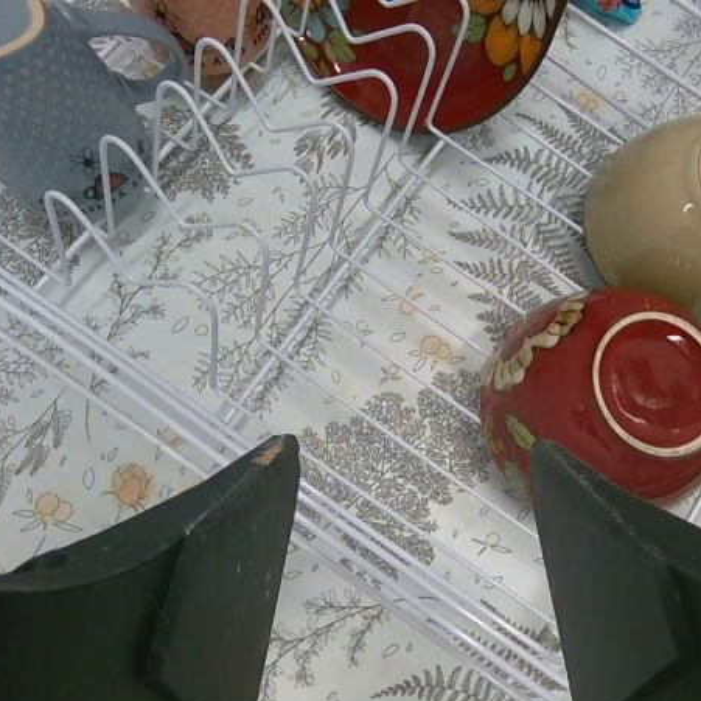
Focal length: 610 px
Compared with the jaws, the rack located at (283, 334) is off to the left.
The left/right gap between the gripper fingers and the red bowl located at (608, 373) measures 8 cm to the right.
The lateral move that lines the hand up with the grey mug is 15 cm to the left.
Relative to the end effector, the beige bowl located at (698, 213) falls on the right.
Along the gripper's pointing direction, the red bowl located at (608, 373) lies ahead of the fingertips by 7 cm.
To be level with the grey mug, the gripper must still advance 16 cm.
